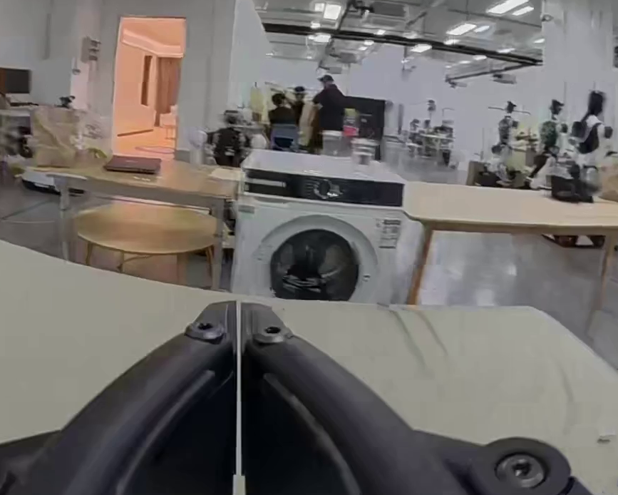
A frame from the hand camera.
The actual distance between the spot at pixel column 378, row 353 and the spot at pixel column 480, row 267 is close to 271.1 centimeters.
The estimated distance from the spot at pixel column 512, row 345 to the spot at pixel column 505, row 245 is 330.2 centimeters.
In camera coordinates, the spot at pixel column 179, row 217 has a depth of 205.7 centimeters.
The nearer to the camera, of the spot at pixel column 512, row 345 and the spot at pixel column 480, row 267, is the spot at pixel column 512, row 345.
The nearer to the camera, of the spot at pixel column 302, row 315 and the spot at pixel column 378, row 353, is the spot at pixel column 378, row 353.
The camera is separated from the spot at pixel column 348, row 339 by 91.9 centimeters.
